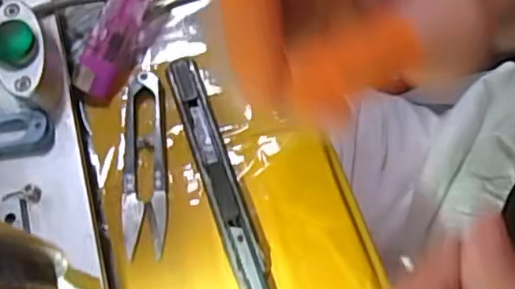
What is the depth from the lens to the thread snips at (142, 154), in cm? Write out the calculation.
Edge pixels: (154, 71), (154, 254)
Physical size parallel to the image plane ≈ 9.8 cm
Size in pixels = 254 - 71 = 183 px
Focal length ≈ 610 px
Distance = focal length · physical size / size in pixels = 610 · 9.8 / 183 = 32.7 cm
